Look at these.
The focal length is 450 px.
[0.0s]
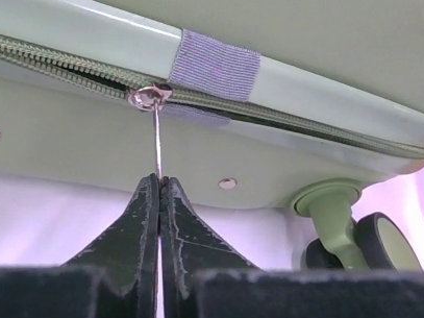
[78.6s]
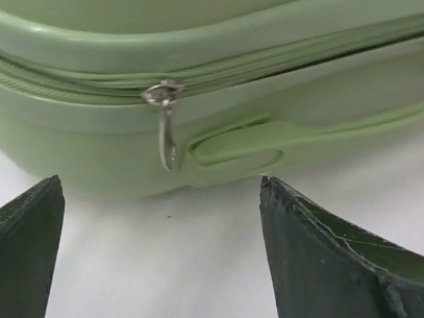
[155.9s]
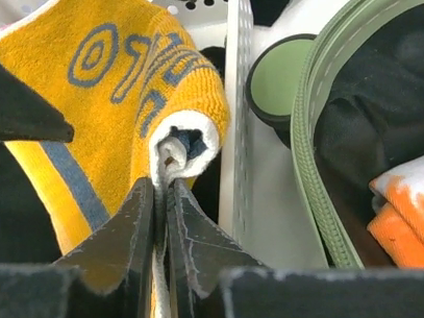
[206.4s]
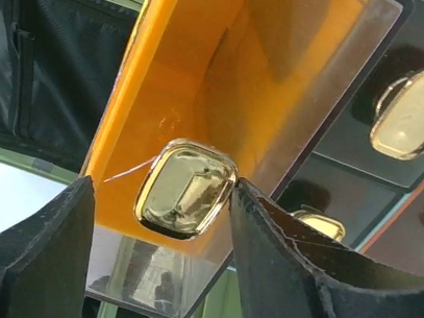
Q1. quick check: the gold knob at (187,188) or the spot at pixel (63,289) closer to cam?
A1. It's the spot at pixel (63,289).

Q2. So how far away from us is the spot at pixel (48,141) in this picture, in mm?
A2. Roughly 661 millimeters.

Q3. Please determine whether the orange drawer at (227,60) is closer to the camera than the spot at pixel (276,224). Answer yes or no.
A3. no

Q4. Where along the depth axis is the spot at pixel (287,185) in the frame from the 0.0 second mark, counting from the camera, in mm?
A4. Roughly 271 millimeters.

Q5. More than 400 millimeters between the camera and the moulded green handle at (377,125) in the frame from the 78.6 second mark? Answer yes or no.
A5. no

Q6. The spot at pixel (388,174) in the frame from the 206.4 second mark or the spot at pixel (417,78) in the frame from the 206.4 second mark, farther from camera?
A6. I'd go with the spot at pixel (388,174) in the frame from the 206.4 second mark.

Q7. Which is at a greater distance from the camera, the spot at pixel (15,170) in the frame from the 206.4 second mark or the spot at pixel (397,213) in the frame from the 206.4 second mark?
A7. The spot at pixel (15,170) in the frame from the 206.4 second mark, it's more distant.

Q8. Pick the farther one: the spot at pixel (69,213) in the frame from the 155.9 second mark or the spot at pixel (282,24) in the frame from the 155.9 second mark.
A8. The farther one is the spot at pixel (282,24) in the frame from the 155.9 second mark.

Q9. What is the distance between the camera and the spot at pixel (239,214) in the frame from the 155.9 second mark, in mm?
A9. Looks like 213 millimeters.

